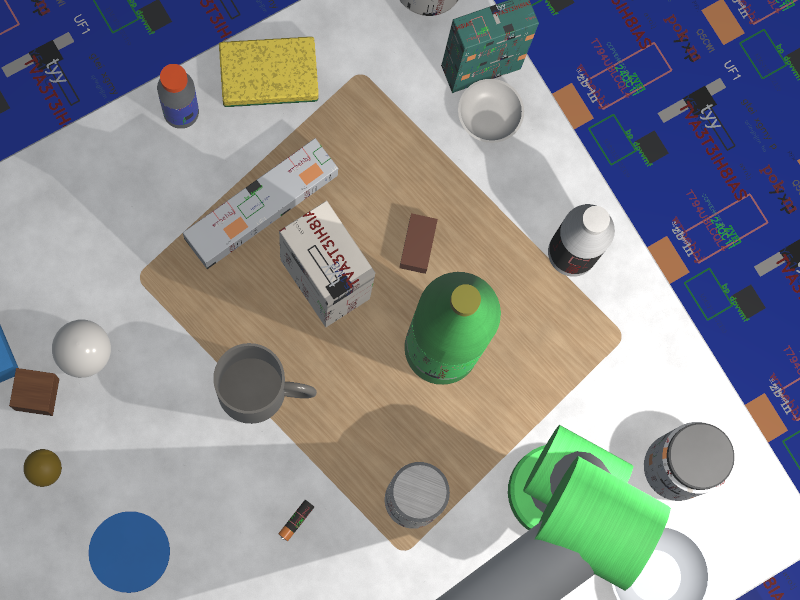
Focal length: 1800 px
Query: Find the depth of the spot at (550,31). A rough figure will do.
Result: It's 3.1 m away.
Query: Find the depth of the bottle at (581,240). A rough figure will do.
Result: It's 2.0 m away.
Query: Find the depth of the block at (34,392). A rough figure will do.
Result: It's 2.0 m away.
